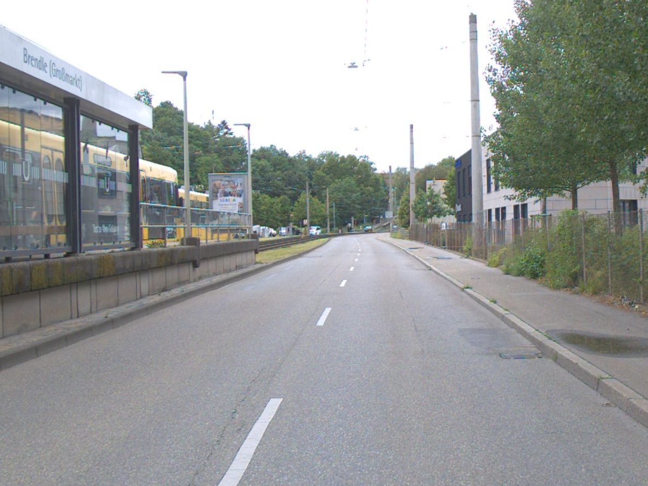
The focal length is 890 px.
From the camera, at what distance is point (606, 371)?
8614 mm

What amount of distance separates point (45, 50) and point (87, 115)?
88.9 inches

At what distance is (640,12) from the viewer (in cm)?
1422

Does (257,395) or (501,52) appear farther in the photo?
(501,52)

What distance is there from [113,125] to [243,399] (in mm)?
9346

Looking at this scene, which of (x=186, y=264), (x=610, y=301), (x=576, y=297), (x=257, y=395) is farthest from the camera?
(x=186, y=264)

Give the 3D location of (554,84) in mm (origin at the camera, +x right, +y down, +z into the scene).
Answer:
(5017, -3293, 18933)

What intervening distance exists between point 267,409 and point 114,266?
8.35 meters

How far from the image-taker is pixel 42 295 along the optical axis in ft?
40.5

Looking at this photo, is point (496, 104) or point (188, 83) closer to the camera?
point (188, 83)

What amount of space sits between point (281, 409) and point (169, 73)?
16.2 m

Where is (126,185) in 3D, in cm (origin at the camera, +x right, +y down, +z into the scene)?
(-368, -103, 1697)

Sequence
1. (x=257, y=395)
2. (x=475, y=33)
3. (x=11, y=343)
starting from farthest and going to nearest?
(x=475, y=33), (x=11, y=343), (x=257, y=395)

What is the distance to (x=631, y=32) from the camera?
1429 cm

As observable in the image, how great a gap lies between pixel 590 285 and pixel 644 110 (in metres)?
5.46

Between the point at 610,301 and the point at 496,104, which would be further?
the point at 496,104

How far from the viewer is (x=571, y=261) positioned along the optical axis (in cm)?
1969

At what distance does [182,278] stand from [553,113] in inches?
363

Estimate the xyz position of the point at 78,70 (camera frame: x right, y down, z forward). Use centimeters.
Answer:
(-369, -249, 1372)

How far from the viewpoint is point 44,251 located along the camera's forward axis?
1272 centimetres

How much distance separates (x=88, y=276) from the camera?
1394cm

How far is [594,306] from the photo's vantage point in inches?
598

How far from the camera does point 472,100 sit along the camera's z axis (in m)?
46.2
